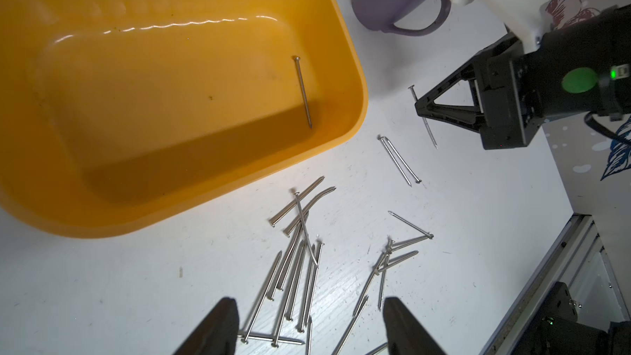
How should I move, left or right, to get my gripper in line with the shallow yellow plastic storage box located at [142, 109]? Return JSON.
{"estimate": "left"}

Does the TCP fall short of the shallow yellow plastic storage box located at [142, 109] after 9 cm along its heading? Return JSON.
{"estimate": true}

